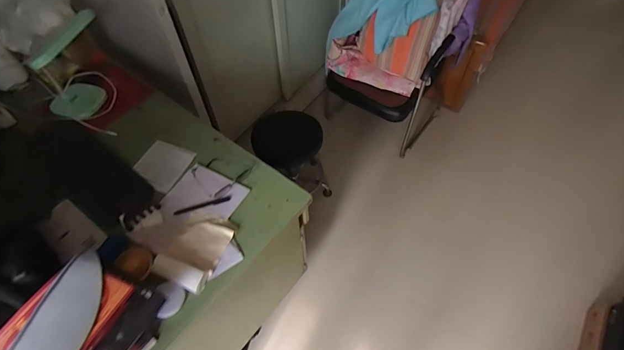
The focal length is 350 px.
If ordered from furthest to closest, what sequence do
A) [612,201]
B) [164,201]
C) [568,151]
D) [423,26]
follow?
[568,151], [612,201], [423,26], [164,201]

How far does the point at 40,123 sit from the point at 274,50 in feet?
3.408

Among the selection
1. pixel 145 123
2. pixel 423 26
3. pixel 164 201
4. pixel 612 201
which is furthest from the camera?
pixel 612 201

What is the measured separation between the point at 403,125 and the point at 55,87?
4.755 ft

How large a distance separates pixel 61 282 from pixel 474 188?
175.3 centimetres

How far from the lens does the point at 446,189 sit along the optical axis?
1.787 metres

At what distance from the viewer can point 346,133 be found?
1.888 m

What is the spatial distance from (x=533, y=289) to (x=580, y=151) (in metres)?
1.104

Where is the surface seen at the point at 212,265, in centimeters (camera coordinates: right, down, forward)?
(-23.6, 21.7, 83.4)

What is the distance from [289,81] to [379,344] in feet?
4.551

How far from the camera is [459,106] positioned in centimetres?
209.3

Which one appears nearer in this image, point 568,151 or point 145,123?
point 145,123

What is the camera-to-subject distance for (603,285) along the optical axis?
57.02 inches

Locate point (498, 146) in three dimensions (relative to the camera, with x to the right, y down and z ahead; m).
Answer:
(1.112, -0.170, 2.012)

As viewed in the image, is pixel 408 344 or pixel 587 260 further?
pixel 587 260

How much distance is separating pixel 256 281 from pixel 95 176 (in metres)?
0.752

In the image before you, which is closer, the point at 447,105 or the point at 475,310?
the point at 475,310

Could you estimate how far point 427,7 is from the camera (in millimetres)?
1415

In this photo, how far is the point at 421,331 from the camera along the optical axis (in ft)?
4.555

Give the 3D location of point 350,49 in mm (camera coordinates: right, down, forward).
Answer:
(185, -600, 1656)

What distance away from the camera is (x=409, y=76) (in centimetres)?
160.1

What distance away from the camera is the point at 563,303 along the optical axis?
1397mm

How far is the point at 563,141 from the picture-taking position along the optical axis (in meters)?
2.116
